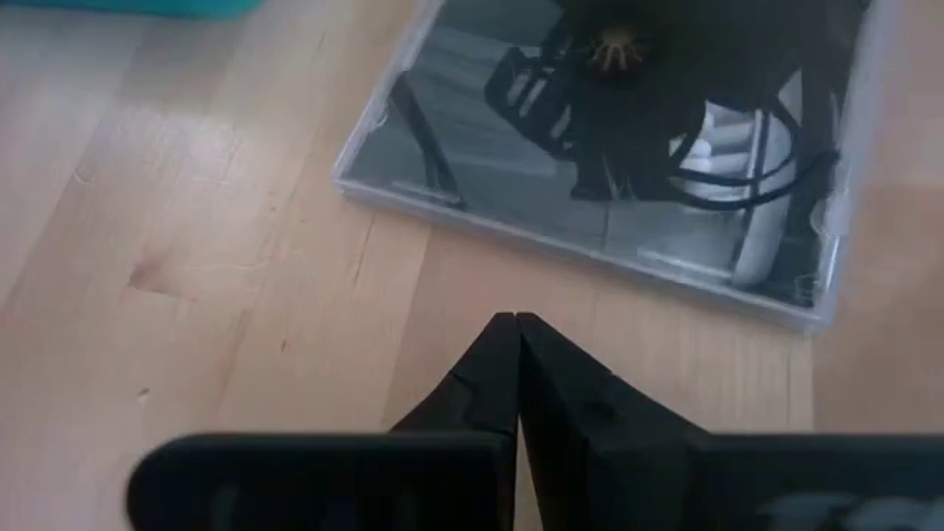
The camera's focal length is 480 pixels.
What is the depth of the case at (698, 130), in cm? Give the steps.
Actual span ≈ 12.8 cm
Endpoints: (393, 61), (863, 168)
Span in pixels = √((863 − 393)² + (168 − 61)²) = 482 px
Distance from the camera = focal length × actual span / span in pixels = 480 × 12.8 / 482 = 12.7 cm
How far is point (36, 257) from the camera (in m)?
0.155
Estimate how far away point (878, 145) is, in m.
0.111
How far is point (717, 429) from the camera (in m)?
0.097
